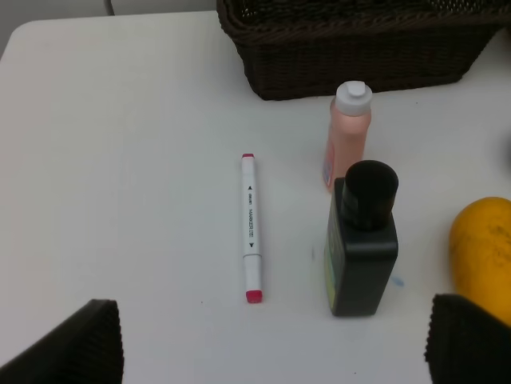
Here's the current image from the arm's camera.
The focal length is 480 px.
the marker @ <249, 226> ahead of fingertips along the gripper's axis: 27 cm.
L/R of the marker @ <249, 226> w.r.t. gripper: Left.
